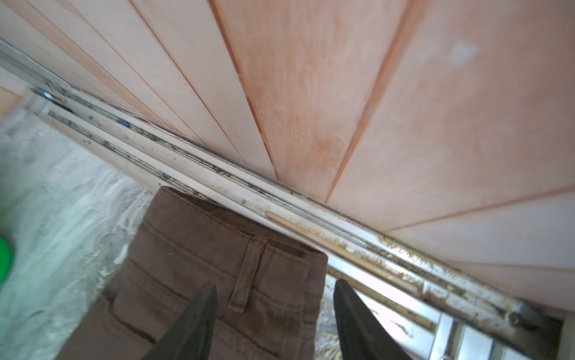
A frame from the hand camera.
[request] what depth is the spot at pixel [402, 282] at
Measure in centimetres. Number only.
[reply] 20.8
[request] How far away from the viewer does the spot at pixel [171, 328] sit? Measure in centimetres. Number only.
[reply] 6.6
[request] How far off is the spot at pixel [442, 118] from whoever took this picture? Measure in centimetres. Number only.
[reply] 7.1
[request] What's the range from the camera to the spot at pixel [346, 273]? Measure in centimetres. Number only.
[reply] 19.9
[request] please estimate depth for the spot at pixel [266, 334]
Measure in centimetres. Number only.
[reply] 14.2
